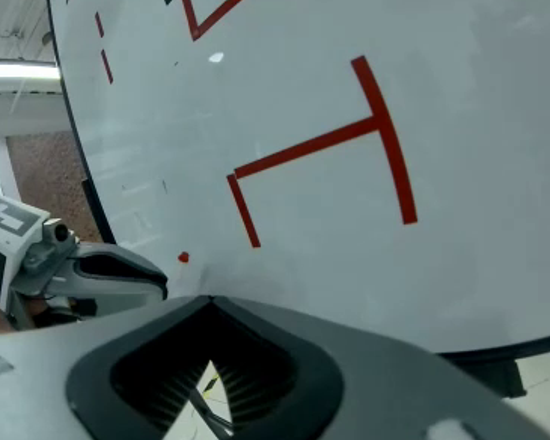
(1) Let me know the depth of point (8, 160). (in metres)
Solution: Approximately 2.873 metres.
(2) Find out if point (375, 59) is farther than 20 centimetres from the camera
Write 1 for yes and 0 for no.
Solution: 0
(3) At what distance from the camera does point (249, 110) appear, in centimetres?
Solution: It's about 18.3 centimetres away.
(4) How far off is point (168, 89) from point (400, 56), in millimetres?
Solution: Just about 224 millimetres.
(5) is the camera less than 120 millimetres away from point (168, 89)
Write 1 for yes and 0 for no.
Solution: 0
